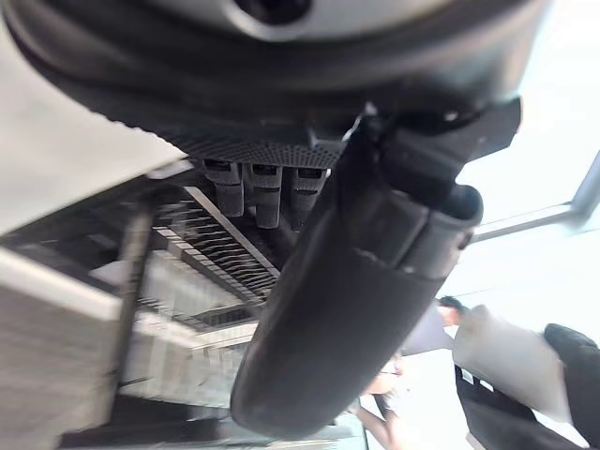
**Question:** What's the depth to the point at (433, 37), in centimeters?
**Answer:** 4.1

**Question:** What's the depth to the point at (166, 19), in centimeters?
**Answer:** 4.1

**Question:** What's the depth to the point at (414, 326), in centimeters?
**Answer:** 7.4

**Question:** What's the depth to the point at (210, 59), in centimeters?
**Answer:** 4.5

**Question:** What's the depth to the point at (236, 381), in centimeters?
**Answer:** 9.1

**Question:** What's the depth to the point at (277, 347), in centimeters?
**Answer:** 7.5

